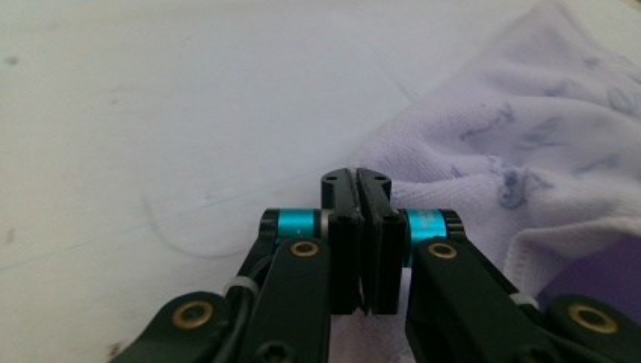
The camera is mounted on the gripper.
I want to know how far point column 209, row 186 is from the camera. Roughly 0.136 m from the viewpoint.
Hey, which is nearer the camera, point column 50, row 121 or point column 541, row 274? Going with point column 541, row 274.
At what distance from the camera does point column 18, row 304 appear? 0.101 m, roughly.
distance point column 275, row 145 and point column 541, row 274 Roughly 0.119 m in a straight line.
camera to point column 49, row 183 distance pls Approximately 0.126 m.
